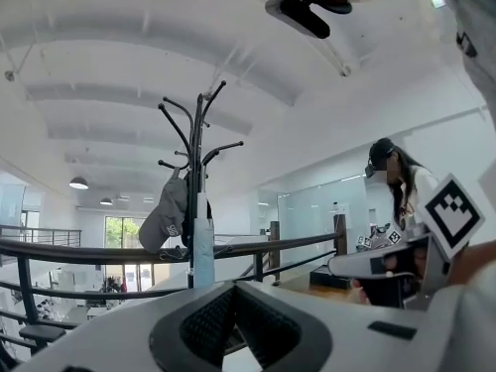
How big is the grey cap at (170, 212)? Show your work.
Physical span ≈ 25.6 cm
Edges: (148, 251), (187, 185)
Span in pixels = √((187 − 148)² + (251 − 185)²) = 77 px
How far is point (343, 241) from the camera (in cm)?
186.6
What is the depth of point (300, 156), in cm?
251.0
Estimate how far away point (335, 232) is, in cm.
195.7
